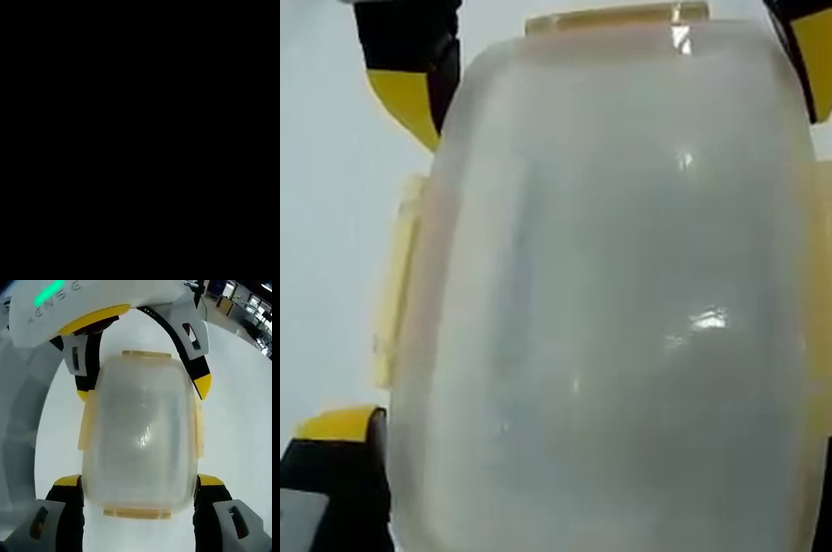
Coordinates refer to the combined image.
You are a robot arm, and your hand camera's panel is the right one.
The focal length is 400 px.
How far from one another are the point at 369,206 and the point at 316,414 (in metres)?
0.133

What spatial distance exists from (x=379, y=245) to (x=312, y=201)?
0.096m

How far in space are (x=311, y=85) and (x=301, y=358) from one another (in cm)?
27.0

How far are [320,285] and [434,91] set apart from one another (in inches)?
6.98

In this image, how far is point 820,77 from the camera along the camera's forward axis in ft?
0.241

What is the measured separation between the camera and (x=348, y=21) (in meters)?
0.331

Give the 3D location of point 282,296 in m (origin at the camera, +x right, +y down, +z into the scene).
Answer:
(-0.201, 0.022, 0.239)

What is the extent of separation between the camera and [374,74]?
0.318 feet

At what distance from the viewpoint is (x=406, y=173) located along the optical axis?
21.6cm

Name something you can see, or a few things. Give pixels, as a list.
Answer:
- clear plastic container [621,317]

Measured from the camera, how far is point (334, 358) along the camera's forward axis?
0.205 meters

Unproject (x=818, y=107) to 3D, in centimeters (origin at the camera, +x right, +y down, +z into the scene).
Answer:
(7.0, -4.5, 8.3)

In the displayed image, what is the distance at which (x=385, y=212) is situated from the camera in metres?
0.214

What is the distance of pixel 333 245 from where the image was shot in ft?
0.744

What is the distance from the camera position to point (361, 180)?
0.759ft

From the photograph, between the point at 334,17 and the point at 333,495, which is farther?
the point at 334,17

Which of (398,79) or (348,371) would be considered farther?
(348,371)
